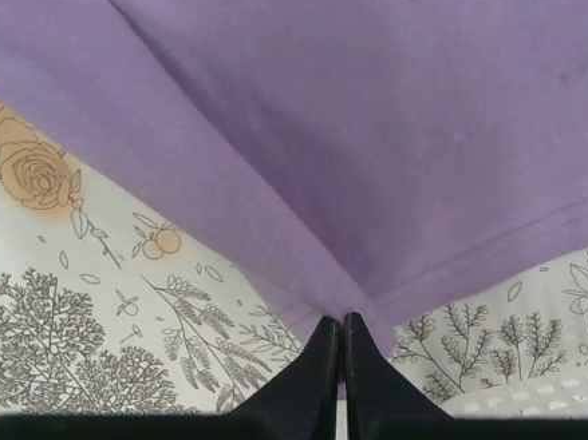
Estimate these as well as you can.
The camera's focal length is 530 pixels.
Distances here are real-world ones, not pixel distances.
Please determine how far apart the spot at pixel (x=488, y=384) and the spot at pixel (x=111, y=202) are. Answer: 17.9 cm
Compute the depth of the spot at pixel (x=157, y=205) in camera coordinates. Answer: 19.3 cm
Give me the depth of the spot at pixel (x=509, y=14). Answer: 17.2 cm
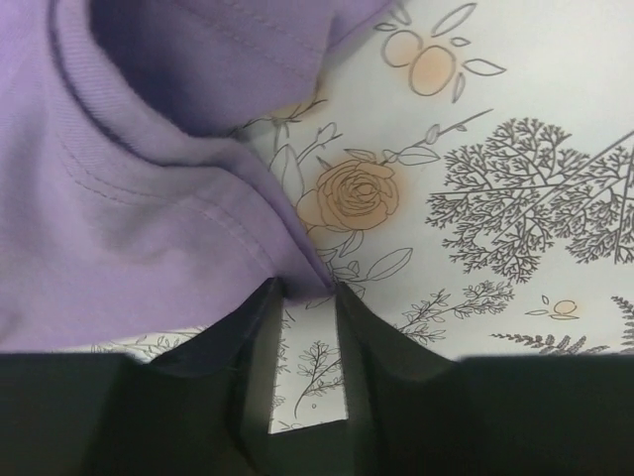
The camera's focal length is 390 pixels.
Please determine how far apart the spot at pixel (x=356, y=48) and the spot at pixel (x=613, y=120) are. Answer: 7.3 cm
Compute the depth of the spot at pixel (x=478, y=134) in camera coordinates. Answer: 11.1 cm
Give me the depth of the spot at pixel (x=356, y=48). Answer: 10.2 cm
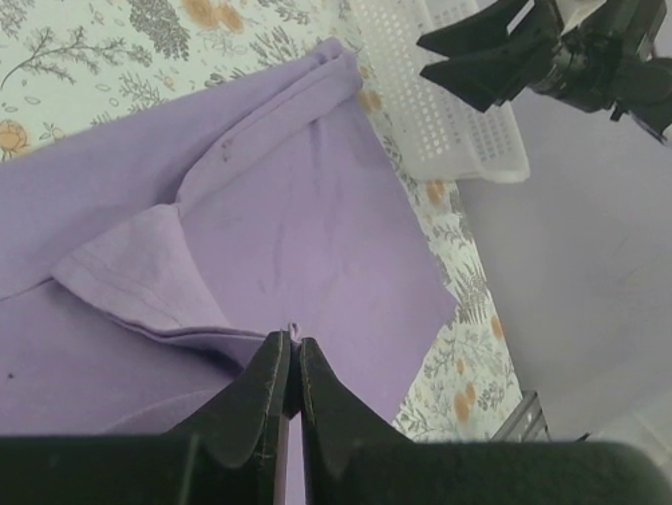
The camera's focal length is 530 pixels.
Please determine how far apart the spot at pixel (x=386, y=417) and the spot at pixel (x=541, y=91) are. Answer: 37.4 cm
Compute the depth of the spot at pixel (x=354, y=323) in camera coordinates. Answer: 51.3 cm
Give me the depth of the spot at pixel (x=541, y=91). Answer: 57.5 cm
